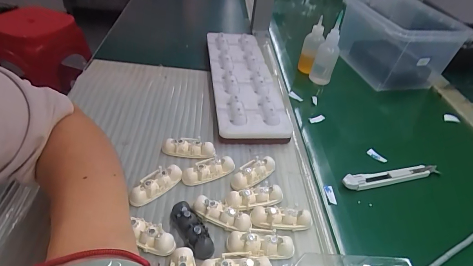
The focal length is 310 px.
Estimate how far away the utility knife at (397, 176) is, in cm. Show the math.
Edge pixels: (342, 183), (439, 171)
Physical size across the line of sight ≈ 12.3 cm
Apparent size = √((439 - 342)² + (183 - 171)²) = 98 px
Distance from the camera = focal length · physical size / apparent size = 310 · 12.3 / 98 = 38.9 cm
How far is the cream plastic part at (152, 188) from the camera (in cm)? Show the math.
Edge pixels: (130, 204), (179, 167)
Physical size across the line of sight ≈ 6.7 cm
Apparent size = √((179 - 130)² + (204 - 167)²) = 61 px
Distance from the camera = focal length · physical size / apparent size = 310 · 6.7 / 61 = 34.0 cm
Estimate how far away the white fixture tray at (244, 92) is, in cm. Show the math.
Edge pixels: (243, 33), (257, 139)
Physical size across the line of sight ≈ 17.9 cm
Apparent size = √((257 - 243)² + (139 - 33)²) = 107 px
Distance from the camera = focal length · physical size / apparent size = 310 · 17.9 / 107 = 51.9 cm
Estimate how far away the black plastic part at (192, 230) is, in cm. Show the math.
Edge pixels: (177, 203), (208, 258)
Physical size across the line of sight ≈ 6.1 cm
Apparent size = √((208 - 177)² + (258 - 203)²) = 63 px
Distance from the camera = focal length · physical size / apparent size = 310 · 6.1 / 63 = 30.0 cm
